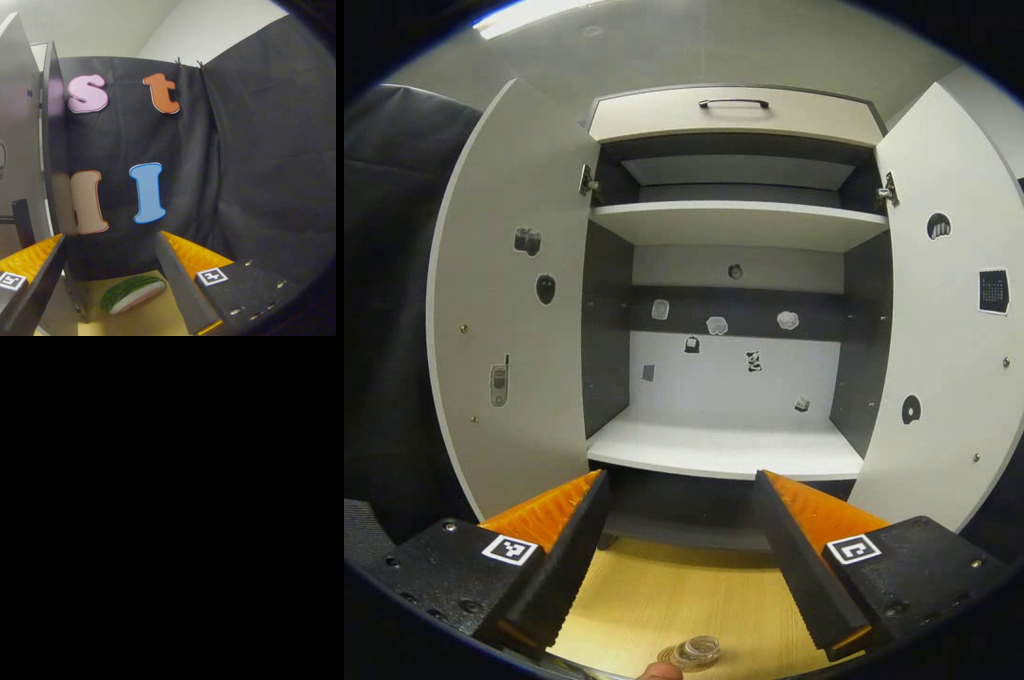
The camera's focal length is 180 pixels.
Operator: Does the camera see point (218, 276) at a greater distance than the watermelon slice at pixel (133, 293)? Yes or no?
Robot: no
Operator: Does the camera see point (112, 164) at a greater distance than point (191, 209)? Yes or no?
Robot: no
Operator: Does the camera see point (47, 150) at a greater distance than point (251, 172)? Yes or no?
Robot: no
Operator: Does the camera see point (239, 193) at a greater distance than point (8, 124)? Yes or no?
Robot: yes
